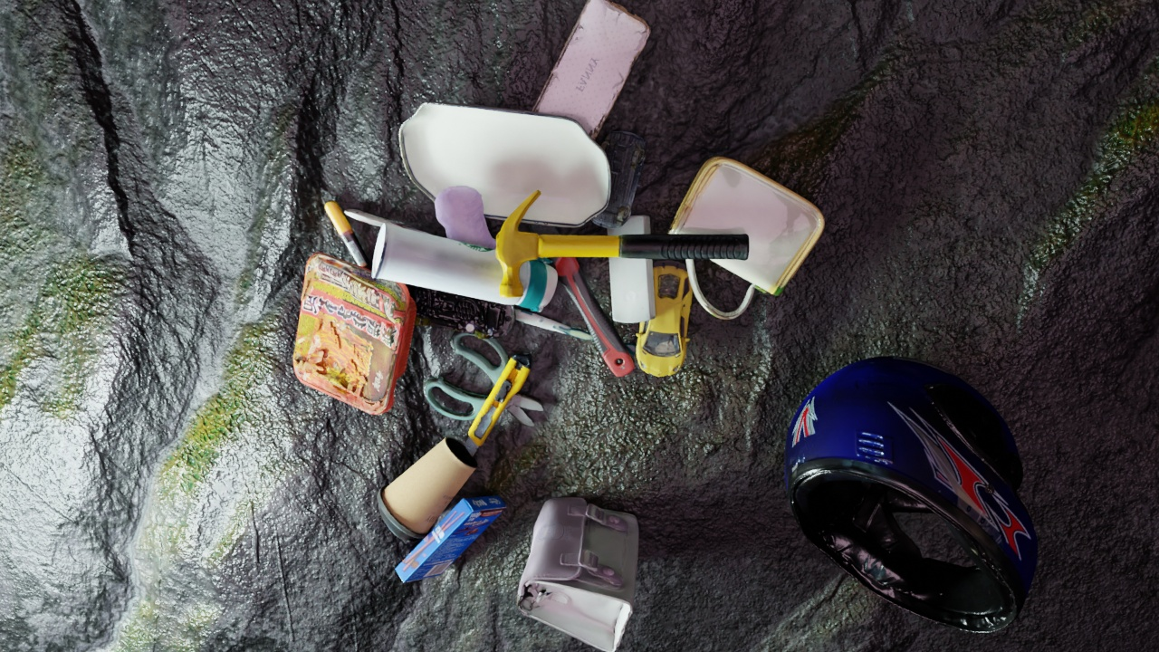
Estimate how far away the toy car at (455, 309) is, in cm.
109.8
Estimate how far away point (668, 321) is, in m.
1.052
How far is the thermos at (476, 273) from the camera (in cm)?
102.6
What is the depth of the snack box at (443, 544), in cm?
117.5
